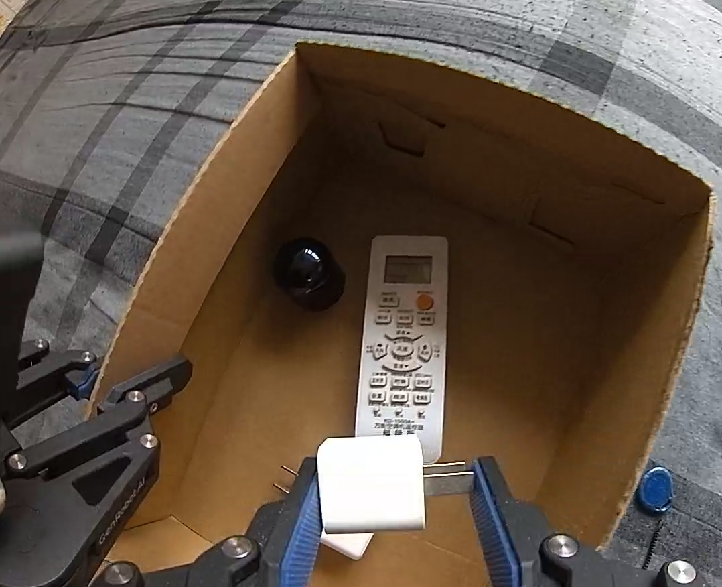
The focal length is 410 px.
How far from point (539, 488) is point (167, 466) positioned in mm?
235

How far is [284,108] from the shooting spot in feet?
0.669

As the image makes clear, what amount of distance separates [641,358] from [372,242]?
17.0cm

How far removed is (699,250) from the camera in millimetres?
127

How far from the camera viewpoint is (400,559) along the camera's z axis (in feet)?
0.692

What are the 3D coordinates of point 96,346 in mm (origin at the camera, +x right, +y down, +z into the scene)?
(-223, 35, 294)

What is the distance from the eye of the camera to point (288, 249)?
0.797 ft

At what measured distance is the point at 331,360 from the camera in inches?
10.02

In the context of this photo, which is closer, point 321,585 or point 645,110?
point 321,585

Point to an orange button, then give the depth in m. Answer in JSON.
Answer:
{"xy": [424, 301], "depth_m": 0.235}

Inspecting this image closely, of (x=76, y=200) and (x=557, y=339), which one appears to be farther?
(x=76, y=200)

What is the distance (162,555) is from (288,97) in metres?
0.272

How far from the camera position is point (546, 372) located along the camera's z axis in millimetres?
226

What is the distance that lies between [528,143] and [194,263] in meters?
0.172

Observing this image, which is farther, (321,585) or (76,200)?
(76,200)

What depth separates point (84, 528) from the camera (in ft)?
0.287

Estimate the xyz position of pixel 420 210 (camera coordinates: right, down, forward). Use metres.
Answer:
(0.039, -0.056, 0.270)

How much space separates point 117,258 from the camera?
0.317 meters

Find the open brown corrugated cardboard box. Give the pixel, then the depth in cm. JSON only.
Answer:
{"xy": [663, 326], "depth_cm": 13.9}
